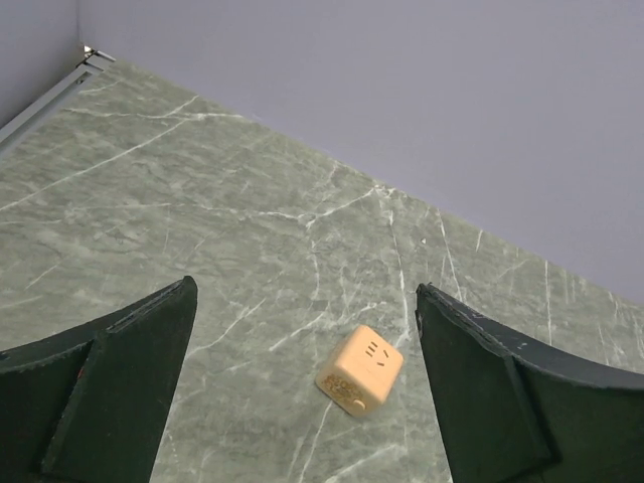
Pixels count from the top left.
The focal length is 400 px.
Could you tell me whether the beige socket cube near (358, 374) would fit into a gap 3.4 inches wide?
Yep
